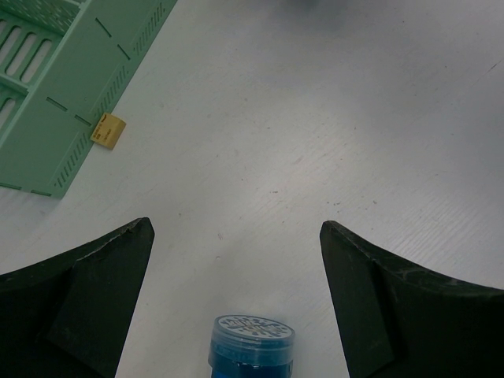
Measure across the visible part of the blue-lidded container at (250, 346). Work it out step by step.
Real size ~ 6.0 cm
Opposite edges: (210, 346), (292, 346)
Size in pixels = 292 - 210 = 82 px
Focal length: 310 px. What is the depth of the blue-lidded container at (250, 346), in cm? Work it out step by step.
Depth = focal length * real size / size in pixels = 310 * 6.0 / 82 = 22.7 cm
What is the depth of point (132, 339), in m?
0.284
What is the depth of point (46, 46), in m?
0.352
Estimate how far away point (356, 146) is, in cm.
28.9
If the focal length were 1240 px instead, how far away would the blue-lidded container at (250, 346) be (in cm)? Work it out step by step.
Depth = focal length * real size / size in pixels = 1240 * 6.0 / 82 = 90.7 cm
